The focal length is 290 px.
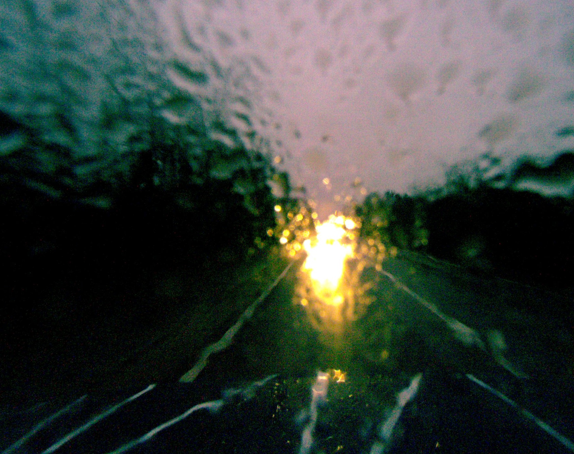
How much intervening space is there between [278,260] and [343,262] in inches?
192

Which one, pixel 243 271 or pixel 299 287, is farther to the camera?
pixel 243 271

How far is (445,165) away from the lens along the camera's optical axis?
74.2 meters

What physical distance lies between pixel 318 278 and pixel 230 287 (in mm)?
2934

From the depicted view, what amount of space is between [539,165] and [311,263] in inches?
1023

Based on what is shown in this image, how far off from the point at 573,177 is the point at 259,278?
102 ft

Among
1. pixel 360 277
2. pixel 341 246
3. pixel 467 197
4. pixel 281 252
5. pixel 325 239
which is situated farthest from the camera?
pixel 467 197

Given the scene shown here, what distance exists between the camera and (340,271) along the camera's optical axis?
10.3 metres

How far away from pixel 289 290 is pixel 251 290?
1415 mm

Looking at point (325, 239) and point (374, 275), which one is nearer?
point (374, 275)

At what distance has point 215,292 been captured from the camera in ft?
29.4

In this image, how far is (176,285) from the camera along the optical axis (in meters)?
10.5

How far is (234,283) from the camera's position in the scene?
10163 mm

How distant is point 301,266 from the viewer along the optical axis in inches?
485

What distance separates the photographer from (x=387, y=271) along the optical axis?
10.0 m

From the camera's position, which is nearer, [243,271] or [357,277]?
[357,277]

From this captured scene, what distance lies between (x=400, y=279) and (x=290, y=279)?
350 cm

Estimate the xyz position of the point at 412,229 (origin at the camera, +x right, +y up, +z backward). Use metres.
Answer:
(15.13, -0.35, -32.72)

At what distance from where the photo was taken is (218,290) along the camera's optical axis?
9322mm

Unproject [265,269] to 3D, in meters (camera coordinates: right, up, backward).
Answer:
(-0.93, -1.94, -12.97)

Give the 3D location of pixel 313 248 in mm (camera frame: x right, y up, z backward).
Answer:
(2138, -1730, -22579)

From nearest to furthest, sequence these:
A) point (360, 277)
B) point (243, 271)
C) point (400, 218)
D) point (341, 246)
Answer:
1. point (360, 277)
2. point (243, 271)
3. point (341, 246)
4. point (400, 218)

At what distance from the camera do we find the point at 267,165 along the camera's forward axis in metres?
37.3
